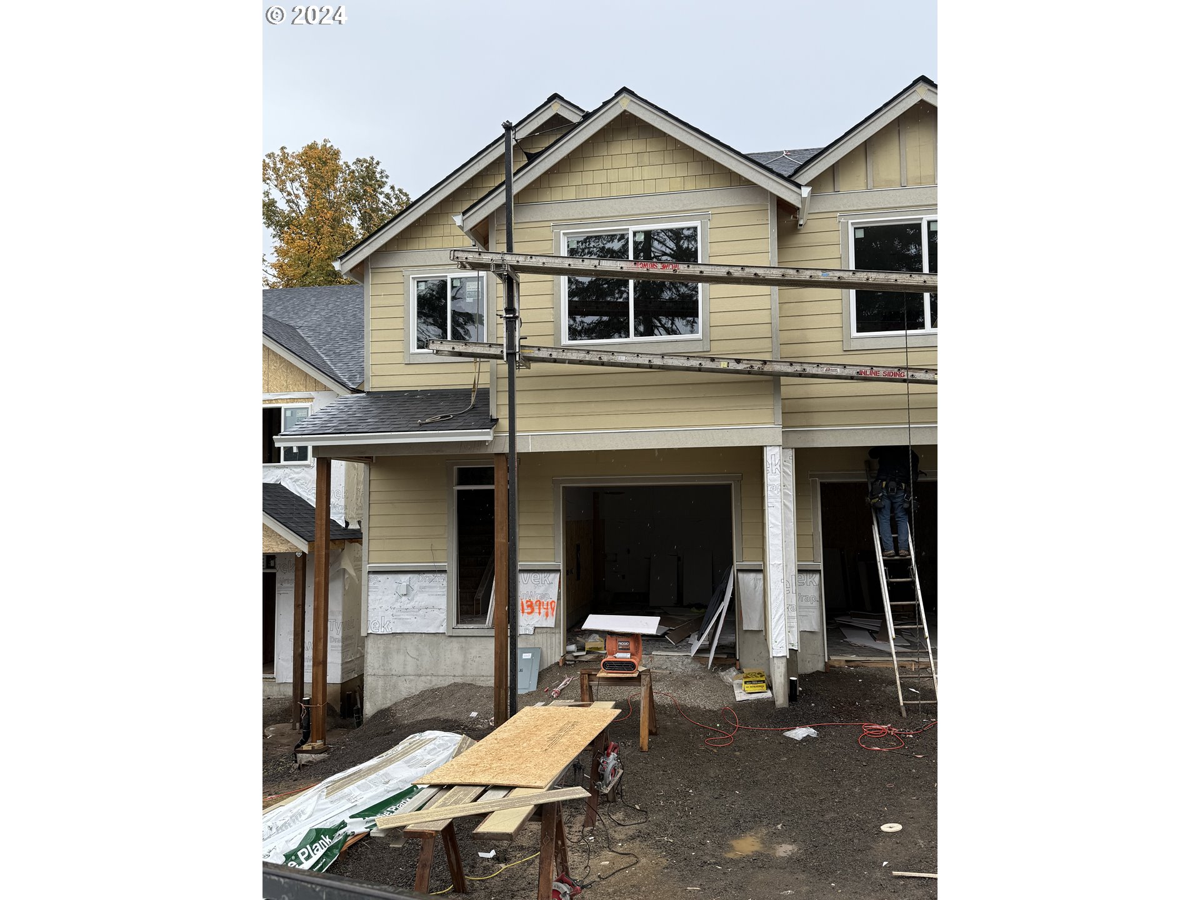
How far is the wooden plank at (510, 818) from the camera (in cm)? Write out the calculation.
Edge pixels: (535, 789), (489, 839)
Physical size ≈ 34.5 cm
Apparent size = √((535 − 489)² + (839 − 789)²) = 68 px
Focal length ≈ 840 px
Distance from the camera = focal length × physical size / apparent size = 840 × 34.5 / 68 = 426.2 cm
